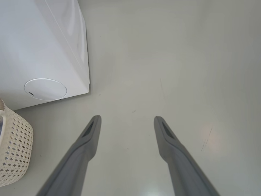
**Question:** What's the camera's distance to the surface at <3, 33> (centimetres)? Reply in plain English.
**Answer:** In this image, the depth of the surface at <3, 33> is roughly 21.0 centimeters.

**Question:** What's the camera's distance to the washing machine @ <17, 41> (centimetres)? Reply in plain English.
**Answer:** In this image, the depth of the washing machine @ <17, 41> is roughly 22.8 centimeters.

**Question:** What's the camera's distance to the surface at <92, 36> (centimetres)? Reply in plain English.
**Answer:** In this image, the depth of the surface at <92, 36> is roughly 58.1 centimeters.

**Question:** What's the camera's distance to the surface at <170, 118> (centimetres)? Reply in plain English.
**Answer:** In this image, the depth of the surface at <170, 118> is roughly 37.2 centimeters.

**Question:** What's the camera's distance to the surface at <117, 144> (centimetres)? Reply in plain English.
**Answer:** In this image, the depth of the surface at <117, 144> is roughly 35.1 centimeters.

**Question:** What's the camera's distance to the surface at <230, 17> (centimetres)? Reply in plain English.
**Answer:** In this image, the depth of the surface at <230, 17> is roughly 55.2 centimeters.

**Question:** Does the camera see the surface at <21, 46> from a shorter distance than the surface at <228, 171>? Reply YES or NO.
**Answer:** YES

